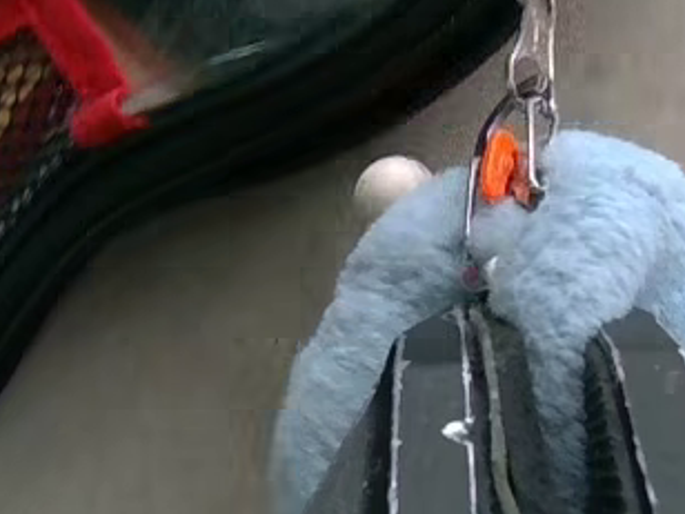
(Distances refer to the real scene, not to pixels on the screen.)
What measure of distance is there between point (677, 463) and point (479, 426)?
1.6 centimetres

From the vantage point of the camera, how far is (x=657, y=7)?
0.441 feet

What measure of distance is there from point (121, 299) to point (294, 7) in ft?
0.23

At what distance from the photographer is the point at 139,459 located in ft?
0.58

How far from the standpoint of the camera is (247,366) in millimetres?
166

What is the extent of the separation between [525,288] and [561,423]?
0.048ft

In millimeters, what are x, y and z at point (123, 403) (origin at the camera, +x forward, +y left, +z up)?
(179, 43, -29)

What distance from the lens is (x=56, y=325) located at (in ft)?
0.62

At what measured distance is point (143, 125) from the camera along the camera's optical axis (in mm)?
160

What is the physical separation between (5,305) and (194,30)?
0.07 metres

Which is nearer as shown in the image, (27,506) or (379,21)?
(379,21)

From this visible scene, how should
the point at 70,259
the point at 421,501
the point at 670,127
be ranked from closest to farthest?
the point at 421,501
the point at 670,127
the point at 70,259

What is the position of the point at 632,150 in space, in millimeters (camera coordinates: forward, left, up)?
(99, -34, 12)

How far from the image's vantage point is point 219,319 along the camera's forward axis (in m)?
0.17

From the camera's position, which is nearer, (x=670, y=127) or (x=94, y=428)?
(x=670, y=127)

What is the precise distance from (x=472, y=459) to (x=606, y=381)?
0.02 m

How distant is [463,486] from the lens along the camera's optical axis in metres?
0.07

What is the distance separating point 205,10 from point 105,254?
0.06 m

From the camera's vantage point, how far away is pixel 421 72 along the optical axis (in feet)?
0.49

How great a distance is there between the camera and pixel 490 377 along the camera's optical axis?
79 mm

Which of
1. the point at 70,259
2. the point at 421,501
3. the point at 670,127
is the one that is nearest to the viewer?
the point at 421,501

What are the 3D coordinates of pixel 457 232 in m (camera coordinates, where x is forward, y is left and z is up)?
(0.100, -0.013, 0.003)

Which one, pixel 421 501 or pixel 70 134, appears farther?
pixel 70 134
